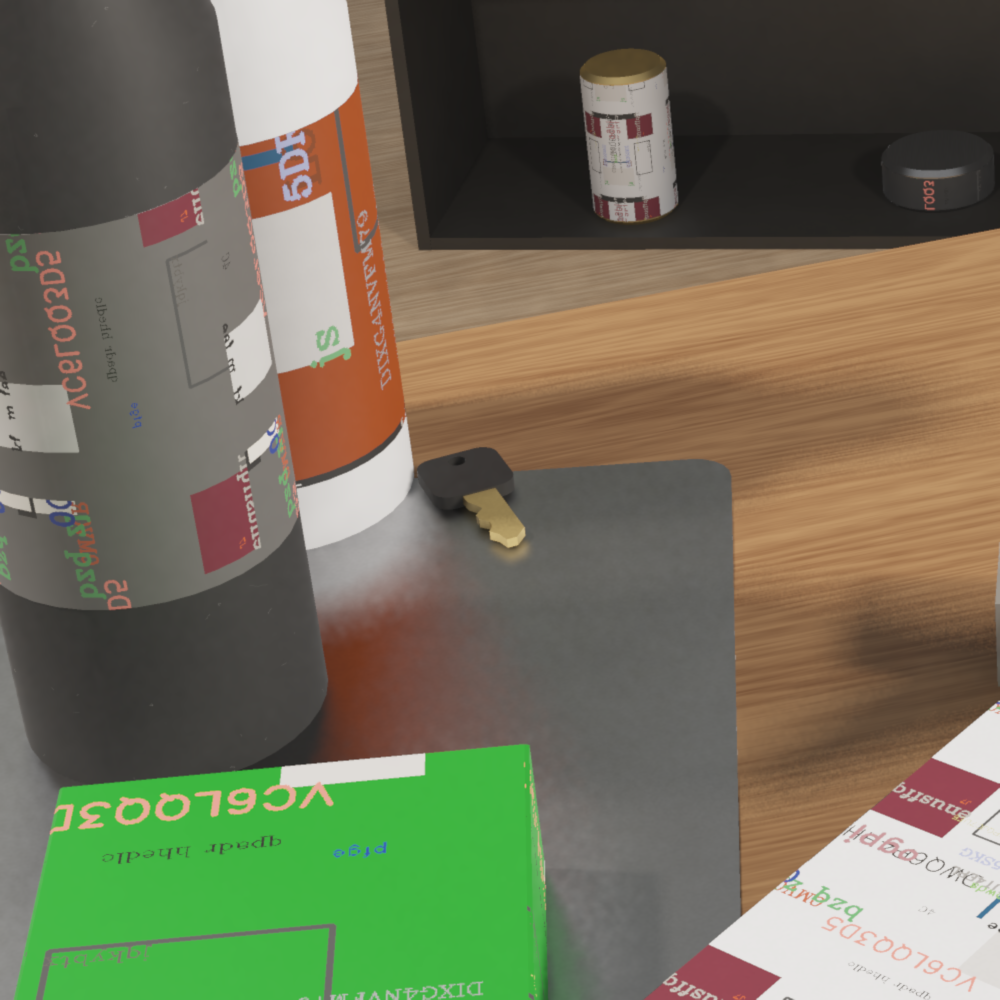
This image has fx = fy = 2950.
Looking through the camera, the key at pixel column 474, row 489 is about 25.0 in away.
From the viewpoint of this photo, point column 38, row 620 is 21.4 in away.
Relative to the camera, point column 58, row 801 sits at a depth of 20.0 in.
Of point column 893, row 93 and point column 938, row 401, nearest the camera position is point column 938, row 401.
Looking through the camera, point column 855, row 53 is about 92.7 in away.
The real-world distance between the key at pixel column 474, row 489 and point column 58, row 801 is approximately 6.1 in.
